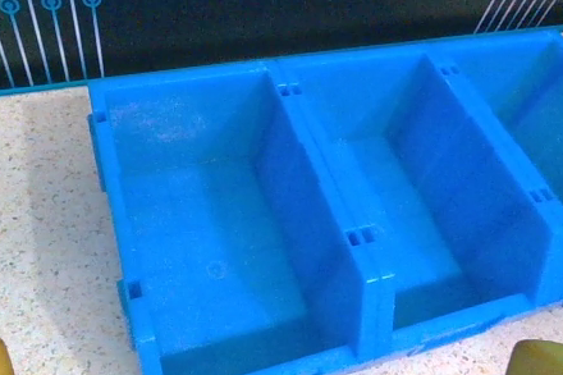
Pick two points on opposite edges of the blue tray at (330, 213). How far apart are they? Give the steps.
Actual size ≈ 25.0 cm
Edges: (359, 50), (413, 352)
Size in the image = √((413 - 359)² + (352 - 50)²) = 307 px
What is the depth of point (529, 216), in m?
0.368
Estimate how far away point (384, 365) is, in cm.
39.4
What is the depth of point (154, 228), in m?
0.432
